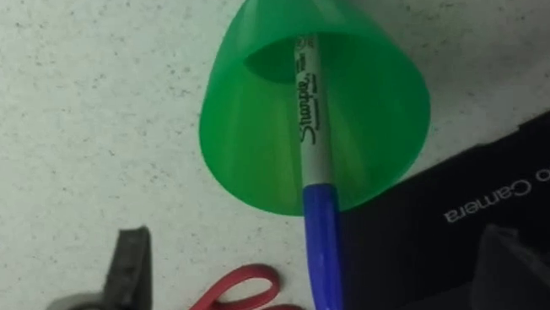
I want to know how far the pen at <316, 174> is from the camera.
Options: 8.9 inches | 4.7 inches
8.9 inches
Camera distance of pixel <457, 77>?
Options: 11.8 inches | 5.9 inches
11.8 inches
In this picture, how far from the camera is pixel <253, 99>?
Options: 10.7 inches | 5.9 inches | 3.2 inches | 1.7 inches
10.7 inches
does pixel <26, 17> exceed 20 inches in distance from the camera
Options: Yes | No
No
Looking at this photo, is the blue cap at <324, 254> or the green cup at <252, 147> farther from where the picture was taken?
Options: the blue cap | the green cup
the green cup
Please estimate how far the blue cap at <324, 254> lies from the green cup at <252, 147>.
Options: 2.2 inches | 1.1 inches
2.2 inches
camera to pixel <225, 29> distance pls
Options: 19.5 inches | 35.1 inches | 10.8 inches | 63.5 inches
10.8 inches
Say which is more distant from the camera: pixel <62, 224> or pixel <523, 290>.
Options: pixel <523, 290> | pixel <62, 224>
pixel <62, 224>
